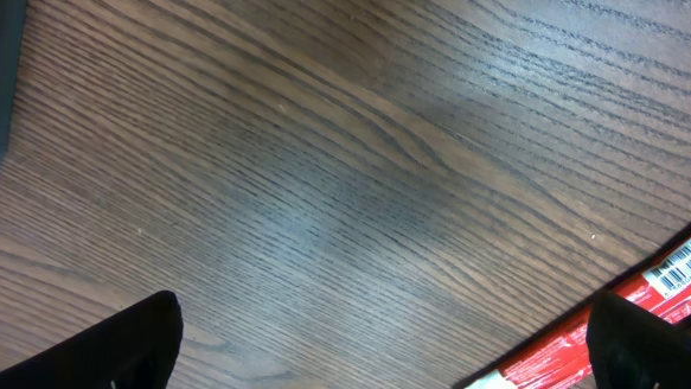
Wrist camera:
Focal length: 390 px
How far should you strafe to line up with the red stick packet at pixel (661, 294)? A rough figure will do. Don't use digits. Answer: Right one hundred twenty-seven millimetres
How far forward until the jaws are level with the red stick packet at pixel (661, 294)? A rough figure will do. Don't use digits. Answer: Fifty-nine millimetres
